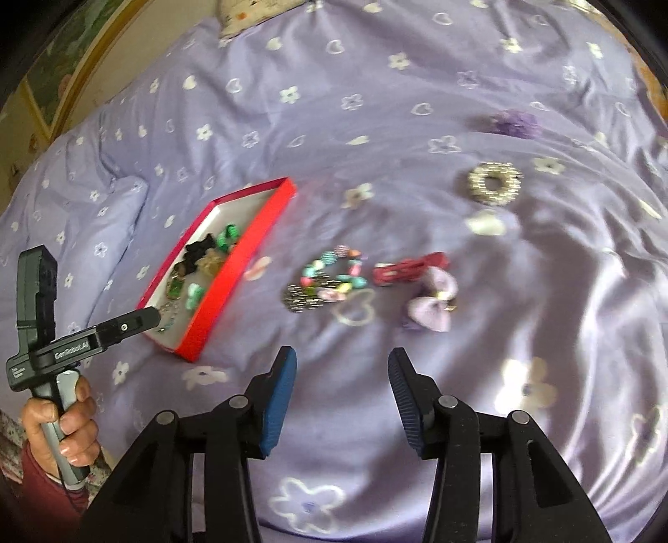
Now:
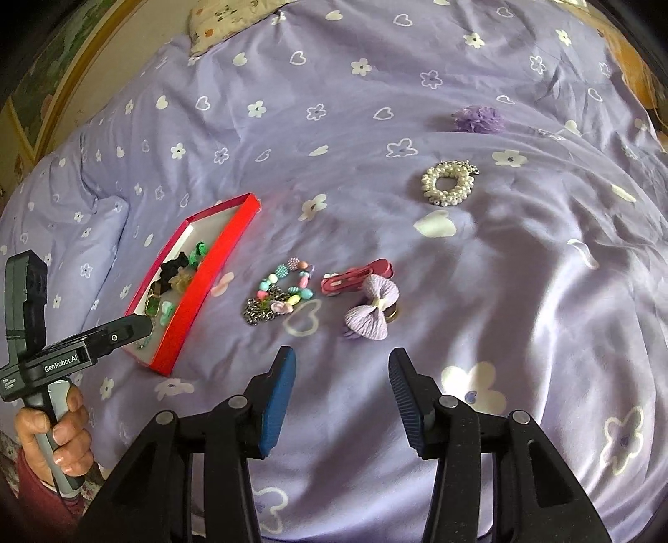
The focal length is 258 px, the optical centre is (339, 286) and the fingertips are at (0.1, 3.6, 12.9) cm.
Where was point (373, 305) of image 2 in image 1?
[433, 297]
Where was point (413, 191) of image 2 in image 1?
[459, 188]
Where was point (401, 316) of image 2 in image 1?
[458, 311]
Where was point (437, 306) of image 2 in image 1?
[493, 302]
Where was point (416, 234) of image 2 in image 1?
[466, 231]
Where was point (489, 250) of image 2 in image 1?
[536, 252]
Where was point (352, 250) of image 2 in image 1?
[402, 242]
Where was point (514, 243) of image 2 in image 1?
[559, 247]
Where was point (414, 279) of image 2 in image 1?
[469, 274]
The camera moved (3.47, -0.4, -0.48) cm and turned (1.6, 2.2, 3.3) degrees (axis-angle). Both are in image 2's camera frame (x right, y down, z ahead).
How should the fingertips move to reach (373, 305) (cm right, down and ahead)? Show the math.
In image 1: (433, 297)
Lens distortion: too large to triangulate
Estimated depth ≈ 16.9 cm
Right of the camera = (x − centre x) × depth / focal length = (373 − 339) × 16.9 / 258 = 2.2 cm
Down from the camera = (y − centre y) × depth / focal length = (305 − 286) × 16.9 / 258 = 1.2 cm
From the fingertips = (right, down, depth) − fingertips = (2.2, 1.2, 16.9) − (0.1, 3.6, 12.9) = (2.1, -2.4, 4.0) cm
Is that point where the fingertips would close? no
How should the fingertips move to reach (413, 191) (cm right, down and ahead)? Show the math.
In image 1: (459, 188)
Lens distortion: too large to triangulate
Estimated depth ≈ 24.8 cm
Right of the camera ≈ 7.7 cm
Down from the camera ≈ -10.0 cm
From the fingertips = (right, down, depth) − fingertips = (7.7, -10.0, 24.8) − (0.1, 3.6, 12.9) = (7.6, -13.6, 11.9) cm
Is that point where the fingertips would close? no
